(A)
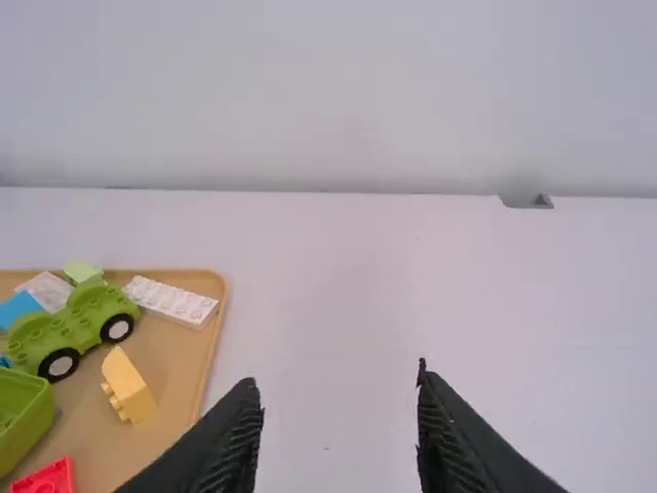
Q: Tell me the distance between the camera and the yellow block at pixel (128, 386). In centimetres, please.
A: It's 28 centimeters away.
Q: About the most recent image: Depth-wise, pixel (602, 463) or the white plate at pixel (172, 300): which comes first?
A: Pixel (602, 463), I think.
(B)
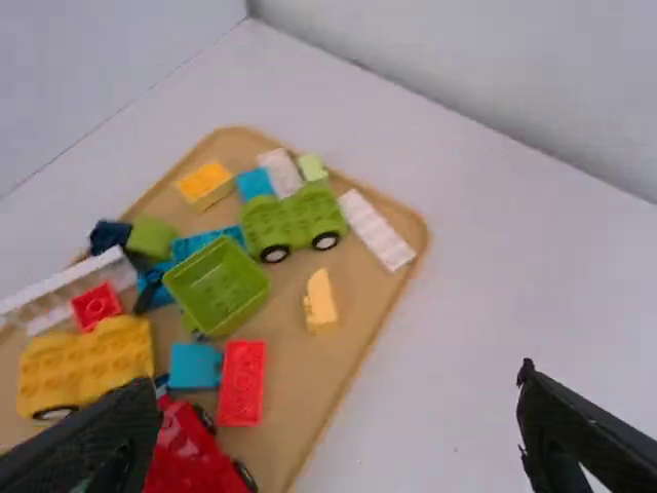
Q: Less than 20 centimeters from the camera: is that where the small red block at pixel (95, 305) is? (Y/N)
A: N.
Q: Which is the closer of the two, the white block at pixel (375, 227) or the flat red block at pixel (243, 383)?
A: The flat red block is closer to the camera.
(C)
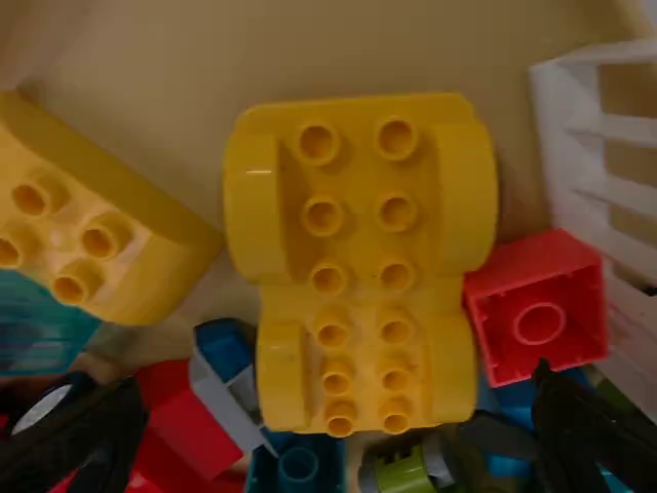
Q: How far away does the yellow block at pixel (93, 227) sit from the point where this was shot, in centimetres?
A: 9 centimeters or so.
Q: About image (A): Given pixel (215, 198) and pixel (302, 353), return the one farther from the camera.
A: Pixel (215, 198), it's more distant.
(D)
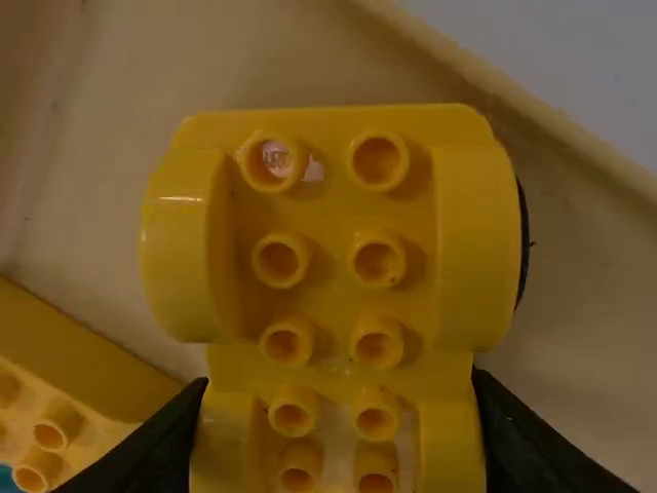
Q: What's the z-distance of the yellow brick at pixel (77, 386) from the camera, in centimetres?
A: Approximately 9 centimeters.
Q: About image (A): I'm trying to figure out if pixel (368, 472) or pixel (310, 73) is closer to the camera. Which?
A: I'd say pixel (368, 472).
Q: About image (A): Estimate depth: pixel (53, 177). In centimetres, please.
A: Roughly 58 centimeters.
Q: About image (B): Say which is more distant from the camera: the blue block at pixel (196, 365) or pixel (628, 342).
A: That would be pixel (628, 342).
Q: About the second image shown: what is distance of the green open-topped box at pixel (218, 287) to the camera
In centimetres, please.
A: Around 34 centimeters.
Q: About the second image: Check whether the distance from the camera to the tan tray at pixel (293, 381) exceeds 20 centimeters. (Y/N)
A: Y.
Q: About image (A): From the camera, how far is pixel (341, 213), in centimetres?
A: Approximately 51 centimeters.
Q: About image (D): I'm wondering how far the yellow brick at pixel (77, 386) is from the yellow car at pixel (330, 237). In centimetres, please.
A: Best guess: 7 centimeters.
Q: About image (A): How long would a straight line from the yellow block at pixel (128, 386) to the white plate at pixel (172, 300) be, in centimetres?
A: 11 centimeters
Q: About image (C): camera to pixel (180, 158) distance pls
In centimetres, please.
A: The camera is 11 centimeters from pixel (180, 158).
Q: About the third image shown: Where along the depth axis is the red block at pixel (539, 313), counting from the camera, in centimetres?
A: Estimated at 11 centimeters.
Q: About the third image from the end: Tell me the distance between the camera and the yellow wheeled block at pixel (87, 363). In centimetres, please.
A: Approximately 30 centimeters.
